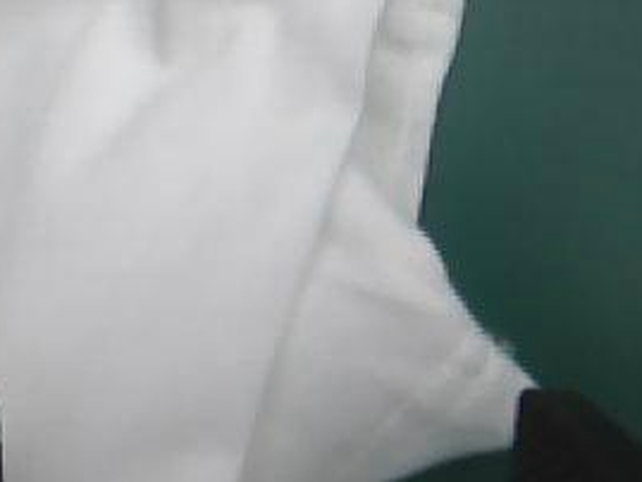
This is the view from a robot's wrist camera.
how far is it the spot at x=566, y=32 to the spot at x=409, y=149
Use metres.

0.030 metres.

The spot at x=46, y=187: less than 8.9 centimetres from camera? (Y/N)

N.

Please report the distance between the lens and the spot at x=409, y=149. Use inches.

7.1 inches.

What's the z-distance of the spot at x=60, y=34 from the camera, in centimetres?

18.4 centimetres.

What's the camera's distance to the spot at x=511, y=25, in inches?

7.2 inches.

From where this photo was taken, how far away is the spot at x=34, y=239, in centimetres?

17.9 centimetres.

